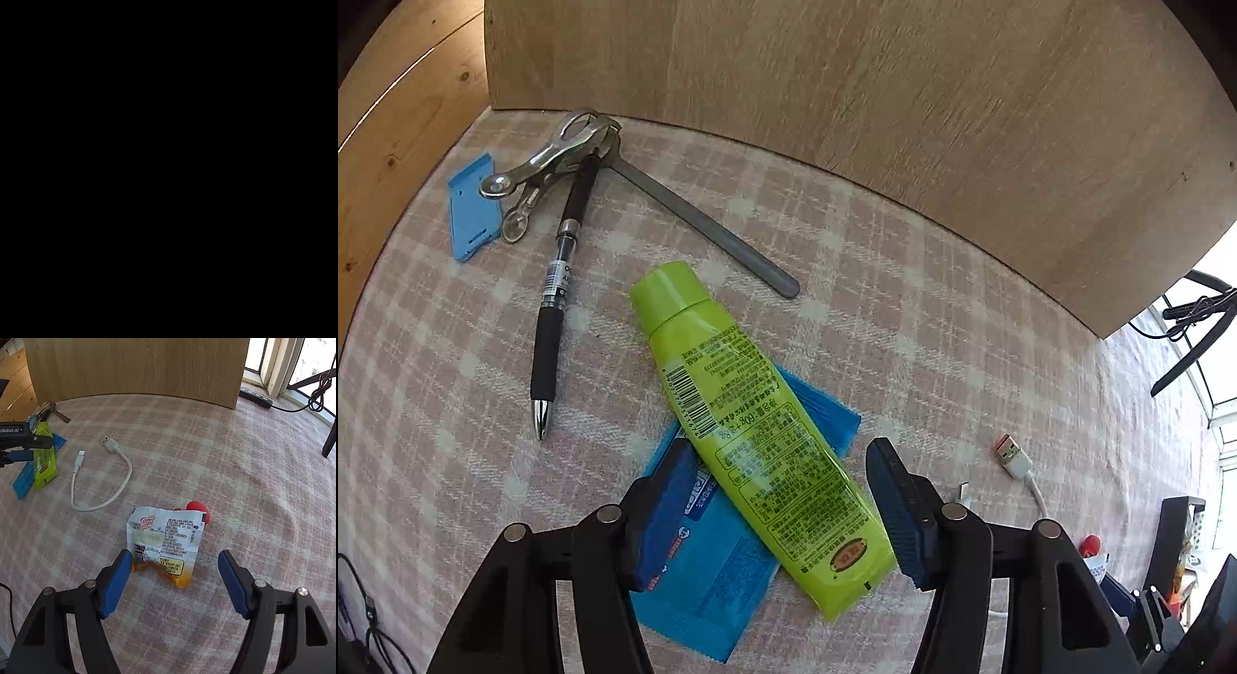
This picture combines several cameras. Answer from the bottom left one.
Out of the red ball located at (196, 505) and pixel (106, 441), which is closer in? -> The closer one is the red ball located at (196, 505).
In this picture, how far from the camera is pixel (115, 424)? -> 19.3 centimetres.
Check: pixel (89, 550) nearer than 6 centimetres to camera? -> Nope
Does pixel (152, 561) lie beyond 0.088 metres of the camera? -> Yep
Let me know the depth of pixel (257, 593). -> Approximately 6.2 centimetres.
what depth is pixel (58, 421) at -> Estimated at 22.8 centimetres.
